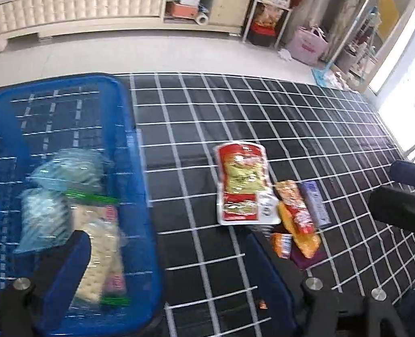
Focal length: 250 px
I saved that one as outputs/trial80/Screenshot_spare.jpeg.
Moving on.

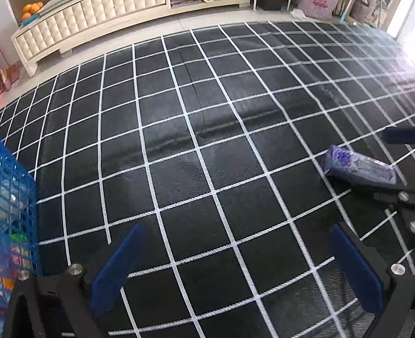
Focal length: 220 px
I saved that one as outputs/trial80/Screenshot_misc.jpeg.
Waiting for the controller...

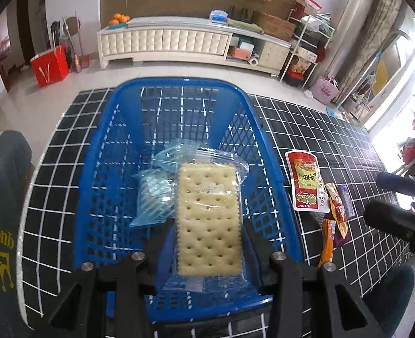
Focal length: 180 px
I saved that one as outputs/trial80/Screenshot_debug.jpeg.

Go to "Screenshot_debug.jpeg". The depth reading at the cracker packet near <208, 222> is 108 mm.
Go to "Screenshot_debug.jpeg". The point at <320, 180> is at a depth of 306 mm.
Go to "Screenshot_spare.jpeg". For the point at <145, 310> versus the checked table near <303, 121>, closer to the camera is the point at <145, 310>.
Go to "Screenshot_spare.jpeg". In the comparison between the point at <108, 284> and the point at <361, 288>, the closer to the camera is the point at <108, 284>.
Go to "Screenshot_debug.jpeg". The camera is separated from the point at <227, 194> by 117 mm.
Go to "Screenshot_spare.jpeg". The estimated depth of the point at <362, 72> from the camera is 2032 mm.
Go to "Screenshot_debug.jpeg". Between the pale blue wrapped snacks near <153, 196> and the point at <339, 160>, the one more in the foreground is the pale blue wrapped snacks near <153, 196>.
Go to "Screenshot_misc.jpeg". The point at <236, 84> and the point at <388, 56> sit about 372 mm from each other.
